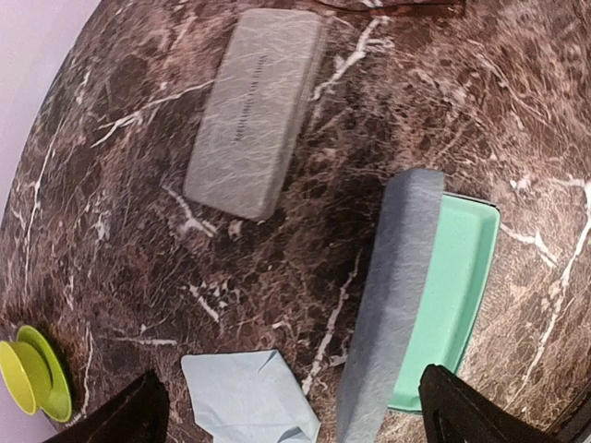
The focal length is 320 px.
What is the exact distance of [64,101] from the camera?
0.324 m

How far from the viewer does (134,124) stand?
0.926 feet

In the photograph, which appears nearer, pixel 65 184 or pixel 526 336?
pixel 526 336

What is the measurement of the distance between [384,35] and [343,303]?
0.692ft

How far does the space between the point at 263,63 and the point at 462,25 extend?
165mm

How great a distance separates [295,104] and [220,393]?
0.812ft

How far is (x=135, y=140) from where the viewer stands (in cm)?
28.1

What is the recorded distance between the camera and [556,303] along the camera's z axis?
0.576ft

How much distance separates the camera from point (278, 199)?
239mm

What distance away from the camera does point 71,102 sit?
318mm

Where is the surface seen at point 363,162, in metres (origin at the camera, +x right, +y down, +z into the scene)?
(0.054, -0.043, 0.221)

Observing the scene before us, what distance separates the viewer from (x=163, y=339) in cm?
27.1

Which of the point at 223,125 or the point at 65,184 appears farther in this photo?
the point at 65,184

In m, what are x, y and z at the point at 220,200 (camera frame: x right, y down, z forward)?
(-0.046, -0.015, 0.214)

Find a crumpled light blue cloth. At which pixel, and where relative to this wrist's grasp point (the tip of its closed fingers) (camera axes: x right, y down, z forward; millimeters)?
[246,397], offset (-39, 98, 153)

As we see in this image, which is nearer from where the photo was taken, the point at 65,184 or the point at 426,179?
the point at 426,179

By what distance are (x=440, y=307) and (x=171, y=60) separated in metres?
0.322

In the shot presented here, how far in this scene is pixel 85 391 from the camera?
315 millimetres
